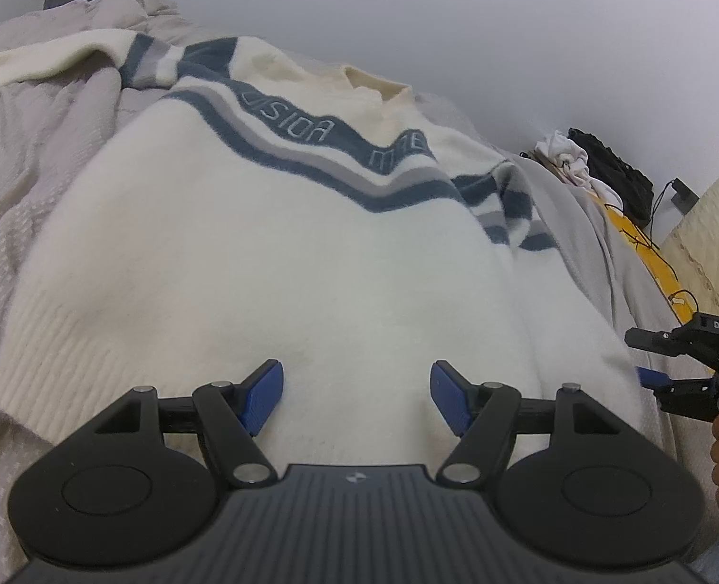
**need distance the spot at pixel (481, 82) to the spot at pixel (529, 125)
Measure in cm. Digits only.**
25.0

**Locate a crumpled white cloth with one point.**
(568, 157)

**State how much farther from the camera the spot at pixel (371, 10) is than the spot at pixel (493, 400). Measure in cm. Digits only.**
86.4

